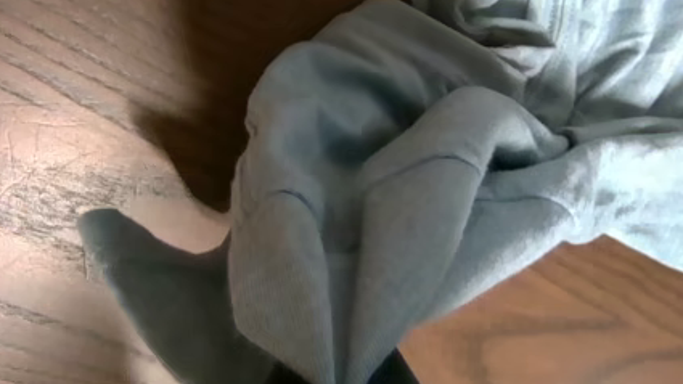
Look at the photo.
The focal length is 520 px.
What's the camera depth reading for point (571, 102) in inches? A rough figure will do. 9
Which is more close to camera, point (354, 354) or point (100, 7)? point (354, 354)
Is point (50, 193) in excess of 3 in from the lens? Yes.
